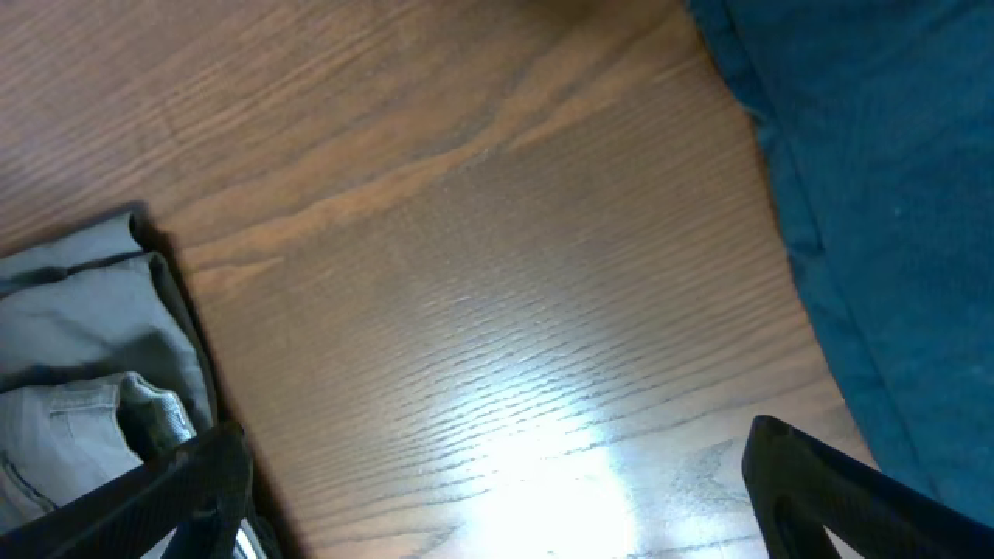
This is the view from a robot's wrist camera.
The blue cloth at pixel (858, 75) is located 0.231m from the end effector's fingertips.
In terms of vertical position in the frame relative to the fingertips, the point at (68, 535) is further down.
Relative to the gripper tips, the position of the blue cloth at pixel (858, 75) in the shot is higher.
